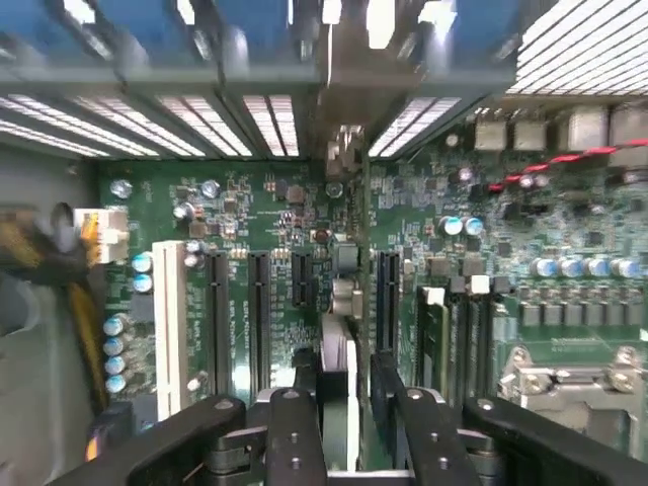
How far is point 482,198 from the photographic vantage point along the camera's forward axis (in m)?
0.191

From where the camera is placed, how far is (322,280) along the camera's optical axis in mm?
192

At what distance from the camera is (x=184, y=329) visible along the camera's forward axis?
0.615ft

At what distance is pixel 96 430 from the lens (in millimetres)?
174

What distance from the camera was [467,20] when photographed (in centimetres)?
7.0

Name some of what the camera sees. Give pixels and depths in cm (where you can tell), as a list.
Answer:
- gpu (340, 334)
- green motherboard (284, 213): 19.0 cm

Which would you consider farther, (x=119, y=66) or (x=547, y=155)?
(x=547, y=155)

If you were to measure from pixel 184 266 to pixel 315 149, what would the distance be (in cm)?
8.2

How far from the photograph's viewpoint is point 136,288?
0.184 metres

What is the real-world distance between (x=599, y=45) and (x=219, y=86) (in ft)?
0.336

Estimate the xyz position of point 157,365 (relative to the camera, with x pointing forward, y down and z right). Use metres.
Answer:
(0.181, 0.053, -0.076)

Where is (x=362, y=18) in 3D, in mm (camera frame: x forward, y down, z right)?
(74, -43, 8)

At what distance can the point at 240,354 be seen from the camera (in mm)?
192

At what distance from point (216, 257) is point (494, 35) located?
0.145 meters

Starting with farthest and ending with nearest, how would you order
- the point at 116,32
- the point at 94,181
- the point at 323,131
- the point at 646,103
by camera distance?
the point at 94,181, the point at 646,103, the point at 323,131, the point at 116,32

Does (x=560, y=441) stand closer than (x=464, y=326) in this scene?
Yes

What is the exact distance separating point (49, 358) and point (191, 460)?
4.29 inches

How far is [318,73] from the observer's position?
8.3 cm
